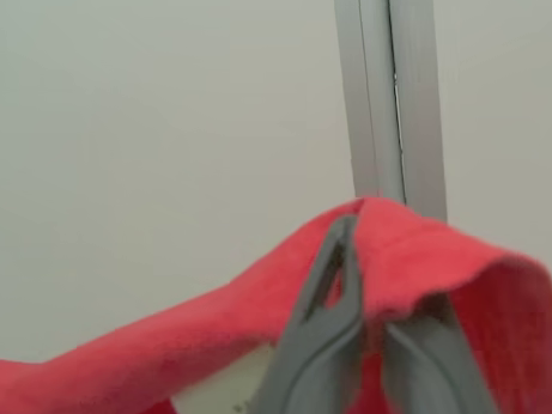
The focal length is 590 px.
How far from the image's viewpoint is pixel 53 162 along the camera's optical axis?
0.543 meters

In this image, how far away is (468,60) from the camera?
0.383 m

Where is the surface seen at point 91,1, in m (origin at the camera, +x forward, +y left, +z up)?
(0.501, 0.146, 0.166)

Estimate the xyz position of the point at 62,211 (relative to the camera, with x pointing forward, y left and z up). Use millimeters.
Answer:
(549, 183, -3)

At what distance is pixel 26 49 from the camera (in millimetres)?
535

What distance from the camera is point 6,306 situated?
60.1 centimetres

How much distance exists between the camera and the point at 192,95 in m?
0.478

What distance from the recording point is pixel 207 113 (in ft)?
1.559

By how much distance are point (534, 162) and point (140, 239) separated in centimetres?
32.6

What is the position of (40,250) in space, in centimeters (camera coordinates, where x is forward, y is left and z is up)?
(56.9, 20.9, -3.9)

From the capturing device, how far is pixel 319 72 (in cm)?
43.4

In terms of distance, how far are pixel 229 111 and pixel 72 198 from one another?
17.0 cm

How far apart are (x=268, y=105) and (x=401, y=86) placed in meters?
0.104

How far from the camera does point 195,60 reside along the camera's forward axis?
472 mm

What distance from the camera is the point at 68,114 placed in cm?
52.9
